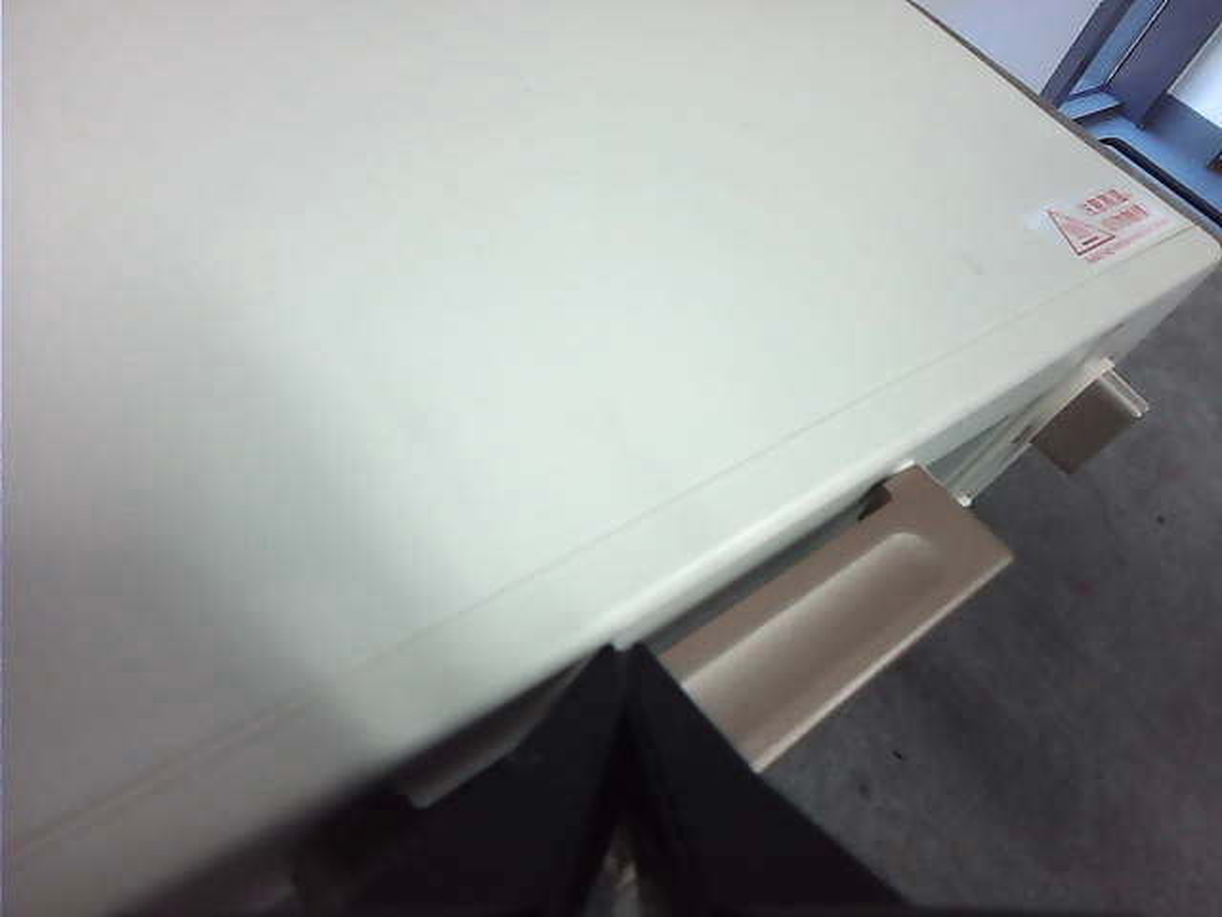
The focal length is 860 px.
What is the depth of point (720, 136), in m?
0.201
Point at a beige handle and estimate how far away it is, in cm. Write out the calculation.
Location: (795, 648)
Opposite edges: (799, 562), (883, 663)
Size in the image = √((883 − 799)² + (663 − 562)²) = 131 px
Real size ≈ 2.1 cm
Distance = focal length × real size / size in the image = 860 × 2.1 / 131 = 13.8 cm
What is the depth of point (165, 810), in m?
0.095
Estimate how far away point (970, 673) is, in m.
0.388
